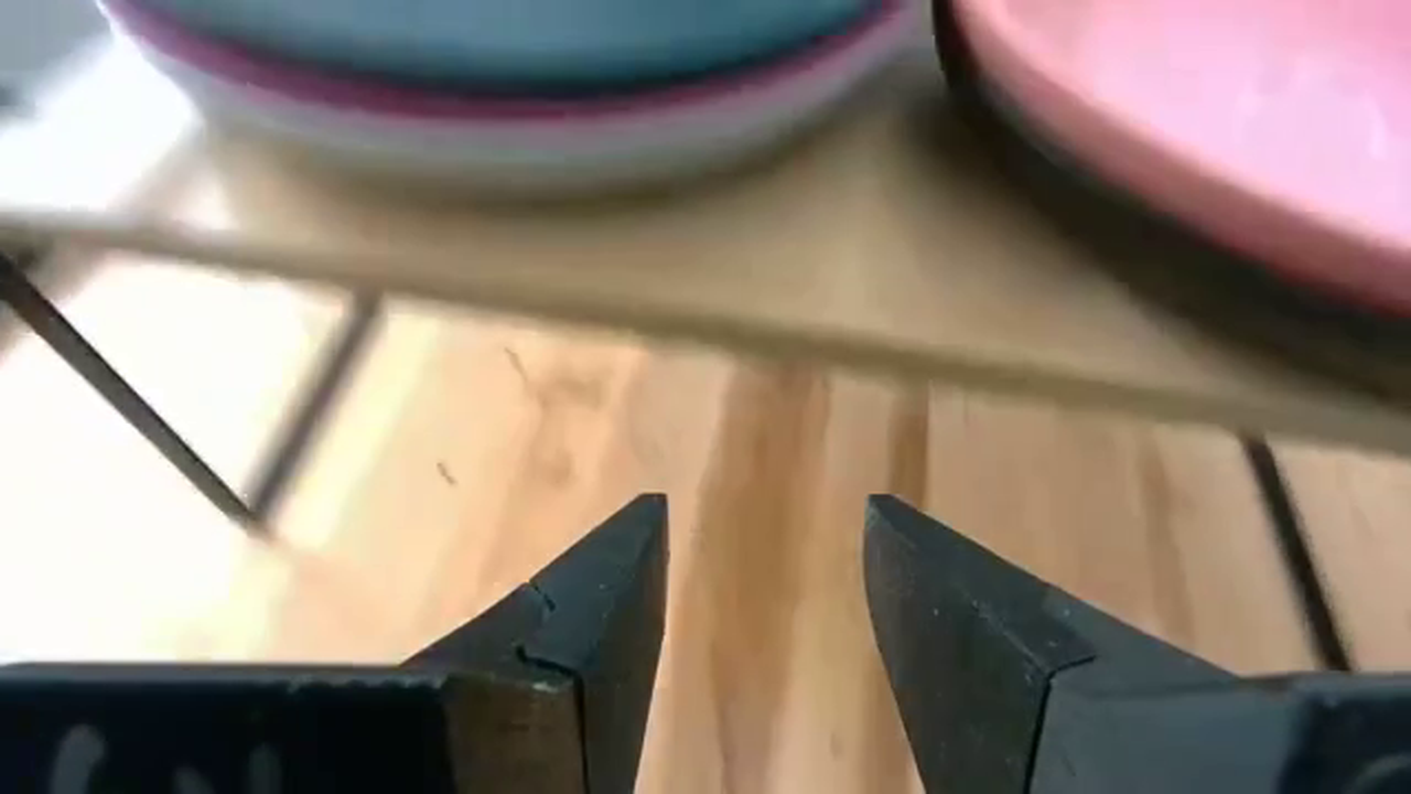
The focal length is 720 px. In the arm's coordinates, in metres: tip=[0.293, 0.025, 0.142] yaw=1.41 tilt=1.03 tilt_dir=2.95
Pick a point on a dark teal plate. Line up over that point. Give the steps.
Dark teal plate: pixel (541, 47)
Where the gripper would land: (727, 762)
Offset right in the image: about -0.040 m
Offset up in the image: about 0.068 m
Image right, in the arm's axes = (cos(yaw), sin(yaw)) = (cos(1.41), sin(1.41)) = (0.160, 0.987)
Image up, in the arm's axes = (-sin(yaw), cos(yaw)) = (-0.987, 0.160)
Move = offset right * image right + offset up * image up = -0.040 * (0.160, 0.987) + 0.068 * (-0.987, 0.160) = (-0.074, -0.029) m
New position = tip + move = (0.293, 0.025) + (-0.074, -0.029) = (0.219, -0.004) m
Distance to move = sqrt((-0.074)^2 + (-0.029)^2) = 0.079 m
Lined up before moving (within 0.02 m)? 0.079 >= 0.02, so no
